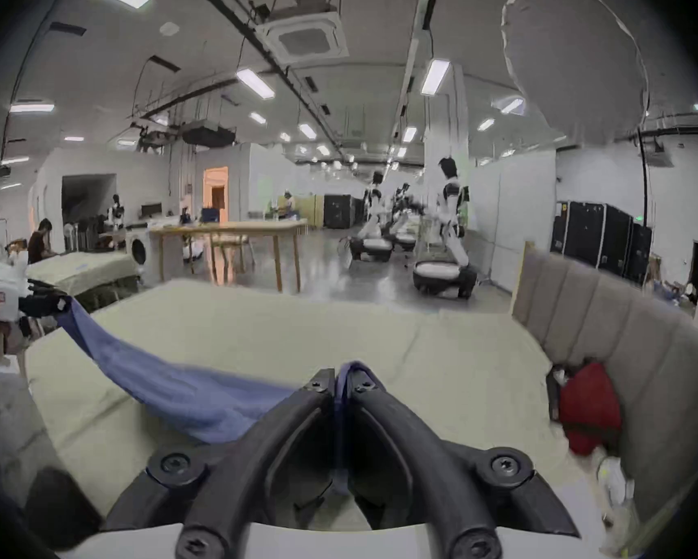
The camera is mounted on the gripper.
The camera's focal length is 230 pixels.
Which one is deeper in the image, point column 378, row 122 or point column 391, row 232?
Answer:
Point column 378, row 122
How far does the camera sit from point column 391, row 77 in cm? Roughly is fine.
Answer:
478 cm
Report the depth value at point column 324, row 250. Give it in cm. Roughly is fine.
Answer:
486 cm
Checking: how far is point column 151, row 278 from my camera right now in cm? Roughly is fine.
Answer:
213 cm
